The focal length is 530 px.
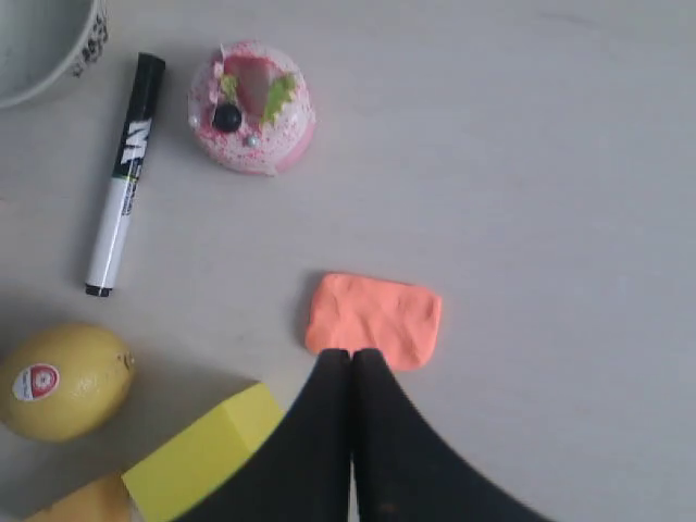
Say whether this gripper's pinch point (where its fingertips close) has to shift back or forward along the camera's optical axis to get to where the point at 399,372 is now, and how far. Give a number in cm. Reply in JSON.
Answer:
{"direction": "forward", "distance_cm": 17.5}

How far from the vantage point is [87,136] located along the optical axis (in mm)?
342

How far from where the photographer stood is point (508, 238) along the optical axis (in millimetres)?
293

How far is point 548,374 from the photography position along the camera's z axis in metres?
0.28

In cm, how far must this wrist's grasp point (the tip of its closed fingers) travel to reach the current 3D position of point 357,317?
17.4

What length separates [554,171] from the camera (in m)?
0.29

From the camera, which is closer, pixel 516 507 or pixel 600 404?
pixel 516 507

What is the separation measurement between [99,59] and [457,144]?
0.764 feet

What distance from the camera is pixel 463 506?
6.1 centimetres

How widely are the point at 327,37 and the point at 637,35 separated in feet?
0.57

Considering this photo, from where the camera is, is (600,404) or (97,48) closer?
(600,404)

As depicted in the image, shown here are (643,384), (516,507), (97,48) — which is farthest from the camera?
(97,48)

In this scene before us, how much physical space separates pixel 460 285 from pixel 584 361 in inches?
2.88

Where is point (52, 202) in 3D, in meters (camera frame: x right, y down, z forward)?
(-0.185, -0.023, 0.340)

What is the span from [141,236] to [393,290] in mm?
157

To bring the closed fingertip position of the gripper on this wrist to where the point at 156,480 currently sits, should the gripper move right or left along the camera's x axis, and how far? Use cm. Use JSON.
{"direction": "left", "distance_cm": 8.9}

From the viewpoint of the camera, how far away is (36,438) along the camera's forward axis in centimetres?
27.6

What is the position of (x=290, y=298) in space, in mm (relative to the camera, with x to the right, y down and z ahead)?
(-32, 34, 309)

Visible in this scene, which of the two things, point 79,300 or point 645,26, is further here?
point 79,300

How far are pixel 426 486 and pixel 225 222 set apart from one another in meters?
0.27

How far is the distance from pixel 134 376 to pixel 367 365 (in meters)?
0.26

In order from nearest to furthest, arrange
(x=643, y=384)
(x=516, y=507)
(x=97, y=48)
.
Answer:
1. (x=516, y=507)
2. (x=643, y=384)
3. (x=97, y=48)

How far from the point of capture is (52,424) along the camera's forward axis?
0.27 metres

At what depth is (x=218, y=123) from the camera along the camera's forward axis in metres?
0.28

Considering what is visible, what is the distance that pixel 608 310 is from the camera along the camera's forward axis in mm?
281

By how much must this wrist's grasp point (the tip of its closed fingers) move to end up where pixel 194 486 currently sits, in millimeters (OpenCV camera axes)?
(-71, 78, 125)

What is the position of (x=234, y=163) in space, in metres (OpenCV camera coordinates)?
(-0.062, -0.042, 0.295)
